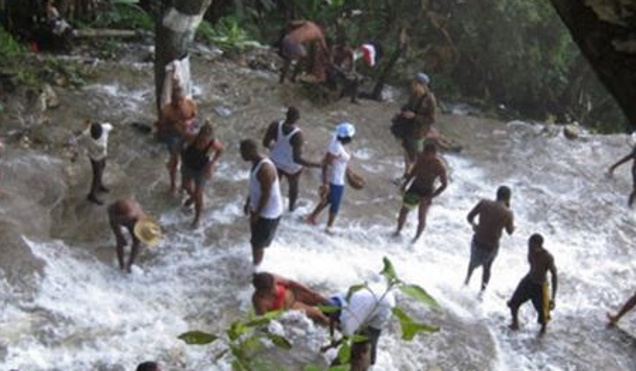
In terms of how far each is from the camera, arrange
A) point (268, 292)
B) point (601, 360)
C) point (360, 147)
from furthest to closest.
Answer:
1. point (360, 147)
2. point (601, 360)
3. point (268, 292)

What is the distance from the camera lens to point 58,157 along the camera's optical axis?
10131mm

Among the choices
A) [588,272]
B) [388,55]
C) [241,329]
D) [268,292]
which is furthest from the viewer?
[388,55]

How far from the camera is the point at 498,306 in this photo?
9.14 metres

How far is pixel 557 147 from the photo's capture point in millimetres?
13705

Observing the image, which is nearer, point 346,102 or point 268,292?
point 268,292

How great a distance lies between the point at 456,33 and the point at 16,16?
7.76 metres

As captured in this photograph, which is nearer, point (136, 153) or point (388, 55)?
point (136, 153)

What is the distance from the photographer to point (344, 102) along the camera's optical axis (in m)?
13.7

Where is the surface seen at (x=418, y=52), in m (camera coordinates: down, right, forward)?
(-2.48, 1.87, 15.76)

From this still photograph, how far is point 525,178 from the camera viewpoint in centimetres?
1264

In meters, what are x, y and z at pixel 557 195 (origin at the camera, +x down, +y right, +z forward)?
(0.14, 3.51, 12.29)

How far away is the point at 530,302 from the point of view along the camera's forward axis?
9323mm

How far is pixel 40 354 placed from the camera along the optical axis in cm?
682

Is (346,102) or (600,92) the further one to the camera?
(600,92)

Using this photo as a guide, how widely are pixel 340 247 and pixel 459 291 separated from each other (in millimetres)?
1410

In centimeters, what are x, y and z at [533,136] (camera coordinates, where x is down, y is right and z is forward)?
(-83, 361, 1406)

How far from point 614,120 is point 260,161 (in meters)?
11.6

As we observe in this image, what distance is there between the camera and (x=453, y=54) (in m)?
15.8

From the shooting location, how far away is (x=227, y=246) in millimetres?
9054

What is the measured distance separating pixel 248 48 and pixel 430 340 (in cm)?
835

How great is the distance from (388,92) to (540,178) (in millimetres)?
3441

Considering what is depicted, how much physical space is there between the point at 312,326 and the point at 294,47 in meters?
6.37
